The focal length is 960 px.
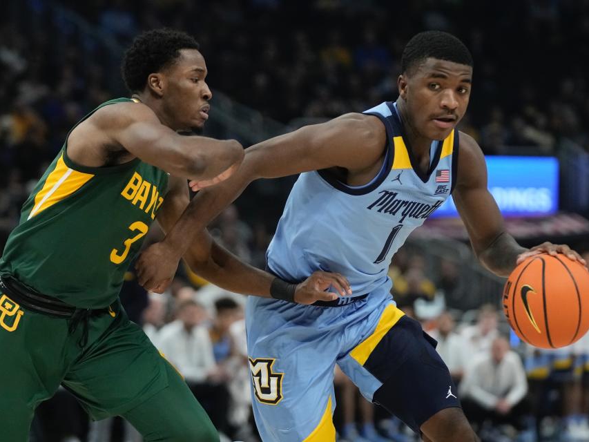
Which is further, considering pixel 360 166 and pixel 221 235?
pixel 221 235

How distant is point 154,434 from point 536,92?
1734 cm

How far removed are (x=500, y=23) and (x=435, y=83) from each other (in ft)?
59.3

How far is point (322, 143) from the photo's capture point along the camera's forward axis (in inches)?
155

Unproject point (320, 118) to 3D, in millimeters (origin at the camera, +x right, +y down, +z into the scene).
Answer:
(400, -1606, 14980)

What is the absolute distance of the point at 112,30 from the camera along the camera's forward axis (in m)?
15.6

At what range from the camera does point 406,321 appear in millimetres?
4435

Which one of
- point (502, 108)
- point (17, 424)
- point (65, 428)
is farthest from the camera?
point (502, 108)

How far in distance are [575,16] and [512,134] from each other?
5794mm

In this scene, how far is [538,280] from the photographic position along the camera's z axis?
4.04 m

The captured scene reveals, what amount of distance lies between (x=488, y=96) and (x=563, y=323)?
50.8 ft

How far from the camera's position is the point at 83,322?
3885mm

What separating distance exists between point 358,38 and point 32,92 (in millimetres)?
8133

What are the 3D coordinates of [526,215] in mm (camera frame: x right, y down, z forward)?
(3847, -97, 15815)

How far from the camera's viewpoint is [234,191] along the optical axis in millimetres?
4023

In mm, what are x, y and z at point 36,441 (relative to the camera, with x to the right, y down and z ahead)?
(-2203, 1882, 8196)

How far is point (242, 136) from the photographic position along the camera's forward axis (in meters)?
13.2

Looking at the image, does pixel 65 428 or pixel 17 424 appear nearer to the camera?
pixel 17 424

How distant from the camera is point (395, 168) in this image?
407 cm

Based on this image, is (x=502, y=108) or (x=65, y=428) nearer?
(x=65, y=428)

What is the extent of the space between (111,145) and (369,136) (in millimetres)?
1074

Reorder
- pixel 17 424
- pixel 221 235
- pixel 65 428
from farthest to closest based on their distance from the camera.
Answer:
pixel 221 235 → pixel 65 428 → pixel 17 424

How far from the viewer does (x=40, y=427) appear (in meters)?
8.12
